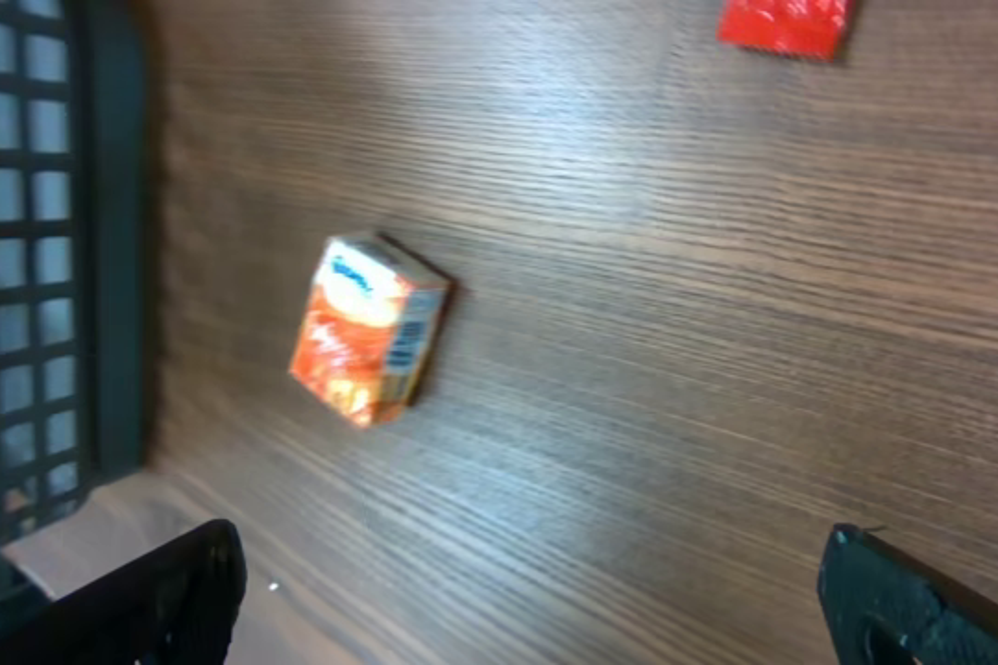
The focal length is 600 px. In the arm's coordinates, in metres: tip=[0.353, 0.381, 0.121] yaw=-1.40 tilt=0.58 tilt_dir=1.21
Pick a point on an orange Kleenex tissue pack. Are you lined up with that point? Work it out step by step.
Orange Kleenex tissue pack: pixel (376, 302)
Spot straight below the gripper: (718, 384)
Offset right in the image ≈ -0.128 m
Offset up in the image ≈ 0.024 m
Image right, in the arm's axes = (cos(yaw), sin(yaw)) = (cos(-1.40), sin(-1.40)) = (0.170, -0.985)
Image up, in the arm's axes = (-sin(yaw), cos(yaw)) = (0.985, 0.170)
Move = offset right × image right + offset up × image up = -0.128 × (0.170, -0.985) + 0.024 × (0.985, 0.170) = (0.002, 0.130) m
New position = tip + move = (0.353, 0.381) + (0.002, 0.130) = (0.355, 0.511) m
Length of the move = √(0.002² + 0.130²) = 0.130 m
Lined up (within 0.02 m)? 0.130 ≥ 0.02, so no
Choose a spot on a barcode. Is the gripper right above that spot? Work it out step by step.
Barcode: pixel (403, 350)
Spot straight below the gripper: (718, 384)
Offset right in the image ≈ -0.126 m
Offset up in the image ≈ 0.003 m
Image right, in the arm's axes = (cos(yaw), sin(yaw)) = (cos(-1.40), sin(-1.40)) = (0.170, -0.985)
Image up, in the arm's axes = (-sin(yaw), cos(yaw)) = (0.985, 0.170)
Move = offset right × image right + offset up × image up = -0.126 × (0.170, -0.985) + 0.003 × (0.985, 0.170) = (-0.018, 0.125) m
New position = tip + move = (0.353, 0.381) + (-0.018, 0.125) = (0.335, 0.506) m
Length of the move = √((-0.018)² + 0.125²) = 0.126 m
Lined up (within 0.02 m)? 0.126 ≥ 0.02, so no
